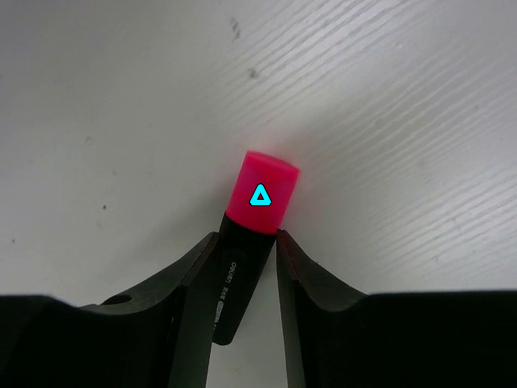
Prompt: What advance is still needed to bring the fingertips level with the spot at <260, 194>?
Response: ~7 mm

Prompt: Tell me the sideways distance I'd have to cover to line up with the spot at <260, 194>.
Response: Right: 5 mm

